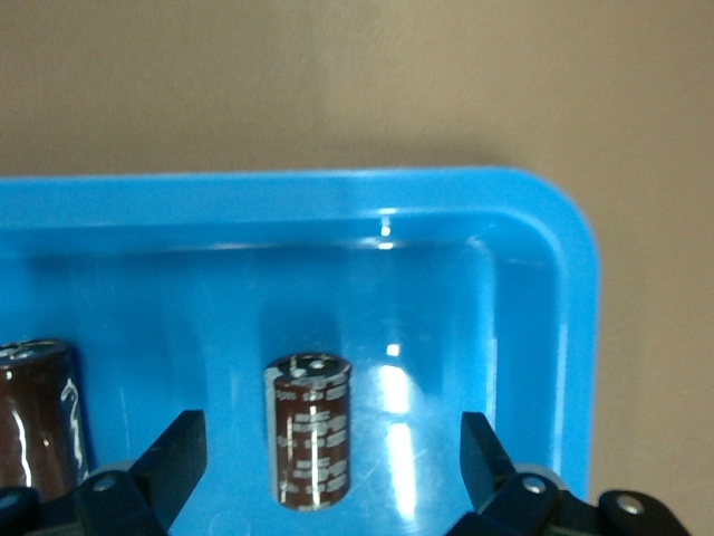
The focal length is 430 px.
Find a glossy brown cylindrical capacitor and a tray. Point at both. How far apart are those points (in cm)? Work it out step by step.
Glossy brown cylindrical capacitor: pixel (306, 384), depth ≈ 13.8 cm
Tray: pixel (450, 279), depth ≈ 16.6 cm
Difference across the image ≈ 6.1 cm
Depth difference = 16.6 - 13.8 = 2.8 cm
Total distance = √(difference across the image² + depth difference²) = √(6.1² + 2.8²) = 6.7 cm
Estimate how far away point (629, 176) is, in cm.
16.9
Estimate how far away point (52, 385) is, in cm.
14.0
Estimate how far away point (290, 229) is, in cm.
13.9
